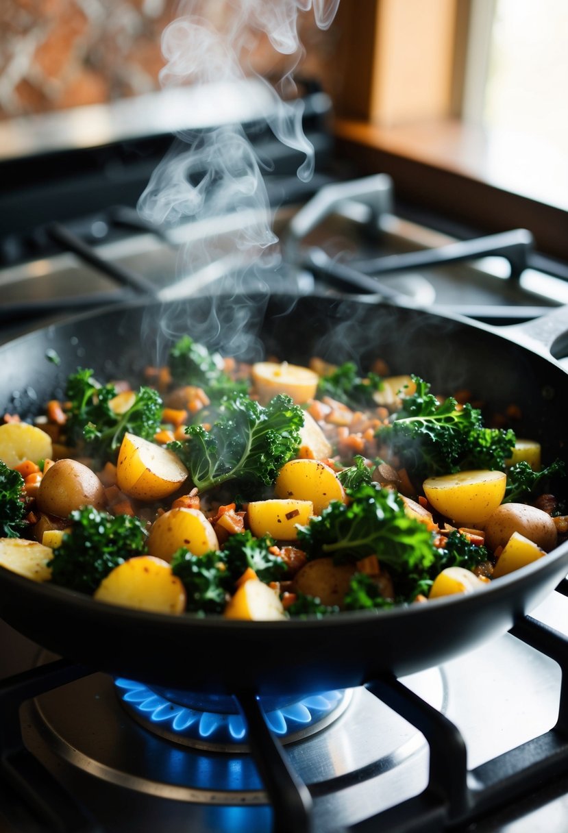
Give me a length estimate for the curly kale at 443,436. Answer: Roughly 7.5 cm
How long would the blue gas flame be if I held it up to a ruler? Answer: Roughly 10.3 cm
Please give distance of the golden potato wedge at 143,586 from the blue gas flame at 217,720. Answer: Roughly 9.8 cm
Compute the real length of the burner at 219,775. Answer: Roughly 19.4 cm
